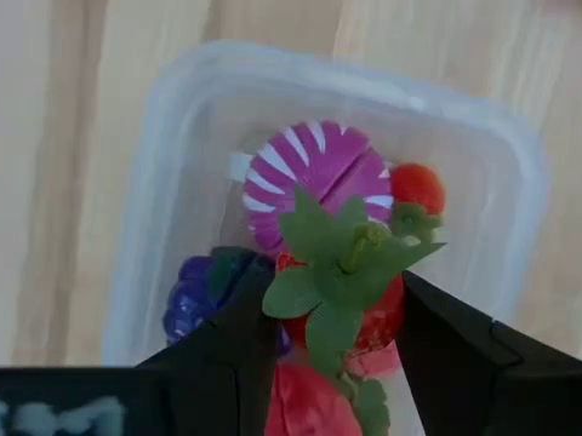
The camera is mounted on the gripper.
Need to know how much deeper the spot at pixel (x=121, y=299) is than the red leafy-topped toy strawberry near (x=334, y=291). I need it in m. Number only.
0.096
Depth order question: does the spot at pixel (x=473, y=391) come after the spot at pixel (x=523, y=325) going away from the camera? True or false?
false
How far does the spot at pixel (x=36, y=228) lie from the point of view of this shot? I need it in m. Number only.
0.173
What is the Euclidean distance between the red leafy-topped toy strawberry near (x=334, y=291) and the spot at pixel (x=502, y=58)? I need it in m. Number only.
0.138
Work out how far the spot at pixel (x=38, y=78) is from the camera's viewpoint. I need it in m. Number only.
0.164
